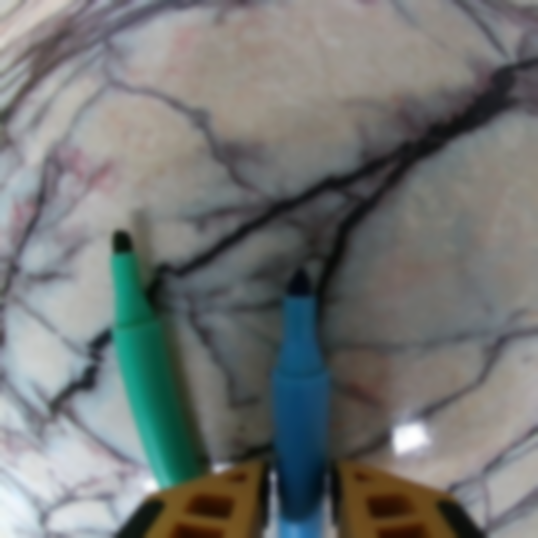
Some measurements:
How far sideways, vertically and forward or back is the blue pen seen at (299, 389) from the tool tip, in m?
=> In the tool frame, the blue pen seen at (299, 389) is offset from the fingertips by 0.003 meters to the left, 0.027 meters up and 0.002 meters back.
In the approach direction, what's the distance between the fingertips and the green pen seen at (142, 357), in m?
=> The fingertips would draw even with the green pen seen at (142, 357) after a forward move of 0.007 meters.
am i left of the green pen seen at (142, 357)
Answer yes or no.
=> no
